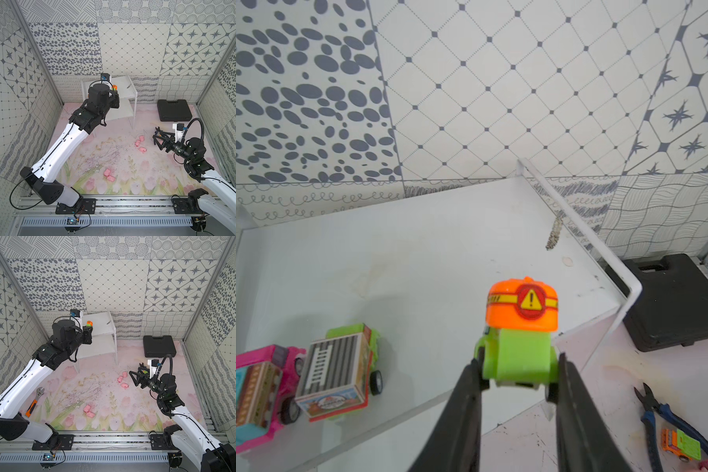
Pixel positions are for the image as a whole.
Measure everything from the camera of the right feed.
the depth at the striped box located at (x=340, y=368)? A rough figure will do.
Along the camera's viewing axis, the striped box located at (x=340, y=368) is 6 inches out.

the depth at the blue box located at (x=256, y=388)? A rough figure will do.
Along the camera's viewing axis, the blue box located at (x=256, y=388) is 6 inches out.

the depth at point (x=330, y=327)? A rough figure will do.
Along the camera's viewing axis, point (x=330, y=327) is 8 inches out.

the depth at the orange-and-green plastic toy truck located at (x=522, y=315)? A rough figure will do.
Along the camera's viewing axis, the orange-and-green plastic toy truck located at (x=522, y=315) is 3 inches out.

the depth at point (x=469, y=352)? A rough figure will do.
Along the camera's viewing axis, point (x=469, y=352) is 8 inches out.

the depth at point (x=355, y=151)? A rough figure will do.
Along the camera's viewing axis, point (x=355, y=151) is 17 inches out.

